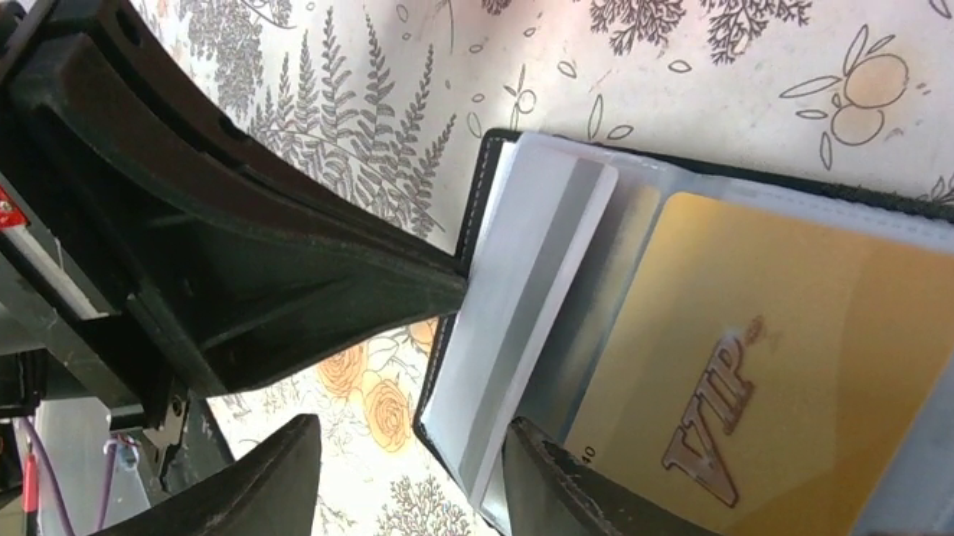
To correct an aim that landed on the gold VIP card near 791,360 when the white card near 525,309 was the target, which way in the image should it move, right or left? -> left
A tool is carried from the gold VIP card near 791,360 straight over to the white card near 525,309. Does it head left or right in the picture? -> left
